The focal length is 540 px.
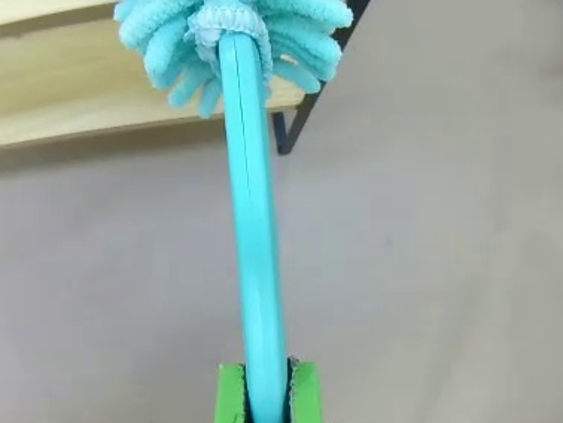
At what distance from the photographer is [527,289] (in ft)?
1.870

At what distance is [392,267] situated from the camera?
0.553 m

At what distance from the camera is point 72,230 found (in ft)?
1.707

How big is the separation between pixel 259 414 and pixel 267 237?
0.045 m

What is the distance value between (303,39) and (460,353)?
48.7cm

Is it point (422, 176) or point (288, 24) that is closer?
point (288, 24)

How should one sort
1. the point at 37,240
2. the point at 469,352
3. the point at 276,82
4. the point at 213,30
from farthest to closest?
the point at 469,352 > the point at 37,240 > the point at 276,82 > the point at 213,30

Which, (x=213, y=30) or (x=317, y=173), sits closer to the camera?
(x=213, y=30)

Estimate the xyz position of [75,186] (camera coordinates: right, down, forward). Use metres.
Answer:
(-0.210, -0.027, 0.525)

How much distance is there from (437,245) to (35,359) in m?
0.439

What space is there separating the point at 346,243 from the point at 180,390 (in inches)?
8.86

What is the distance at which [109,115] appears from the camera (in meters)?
0.374

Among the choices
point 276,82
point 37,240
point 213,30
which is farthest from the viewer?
point 37,240

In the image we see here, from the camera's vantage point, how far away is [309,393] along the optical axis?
0.427ft

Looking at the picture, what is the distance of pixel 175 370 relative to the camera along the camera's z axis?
519 mm

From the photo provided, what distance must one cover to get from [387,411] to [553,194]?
1.030ft

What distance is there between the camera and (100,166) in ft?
1.740

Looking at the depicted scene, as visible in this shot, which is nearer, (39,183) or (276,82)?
(276,82)

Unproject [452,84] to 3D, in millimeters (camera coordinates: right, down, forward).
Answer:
(194, -144, 583)

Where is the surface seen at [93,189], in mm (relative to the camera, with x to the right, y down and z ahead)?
(-191, -23, 527)

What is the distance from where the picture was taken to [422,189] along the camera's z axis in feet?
1.855

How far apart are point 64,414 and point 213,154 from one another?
31.2cm

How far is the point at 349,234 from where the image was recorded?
21.72 inches
